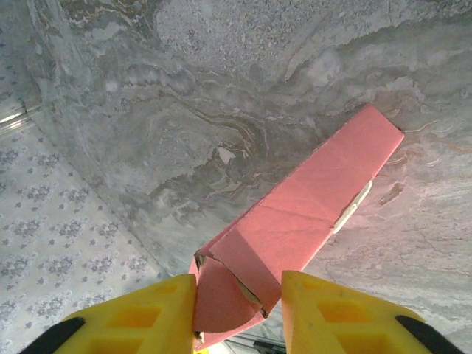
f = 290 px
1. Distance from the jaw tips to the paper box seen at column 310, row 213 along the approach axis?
Around 0.028 m forward.
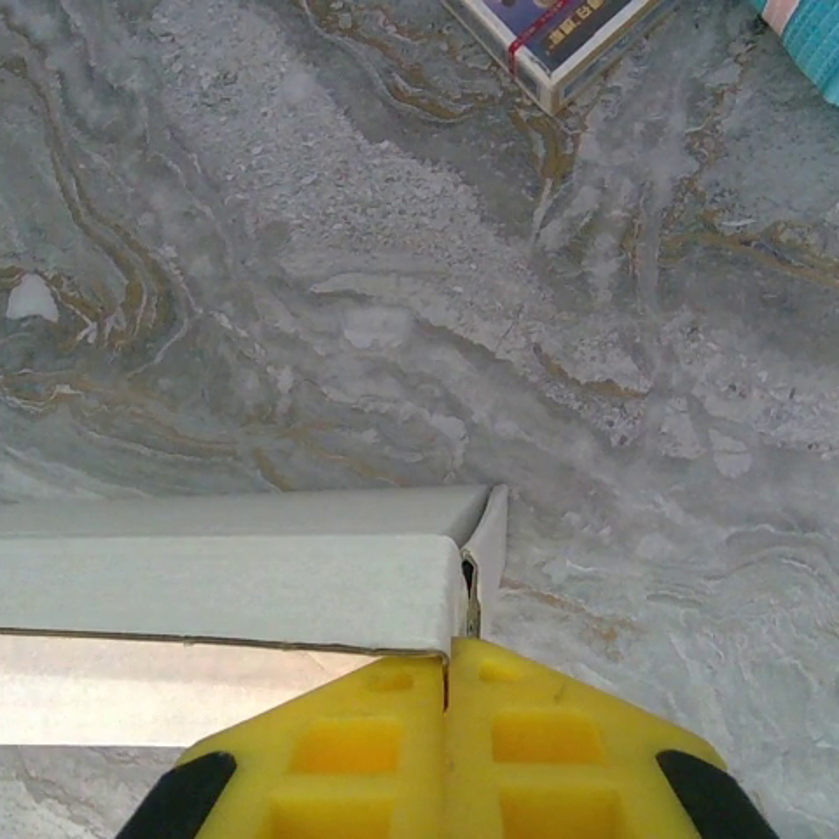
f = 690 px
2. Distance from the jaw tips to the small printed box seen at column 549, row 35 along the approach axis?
Around 0.176 m forward.
